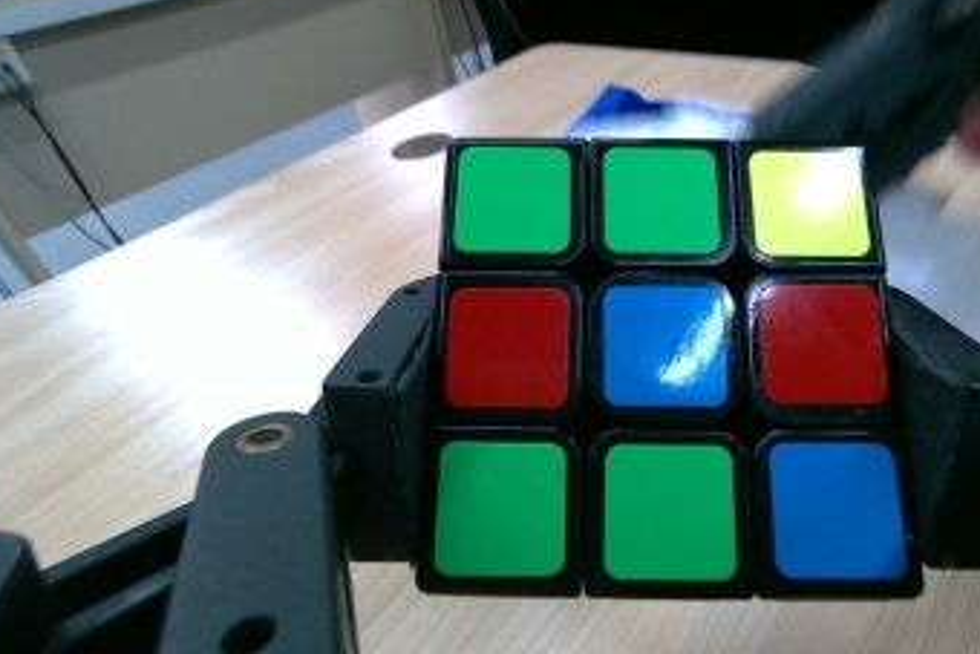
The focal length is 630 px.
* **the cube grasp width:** 0.017 m
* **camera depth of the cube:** 0.083 m
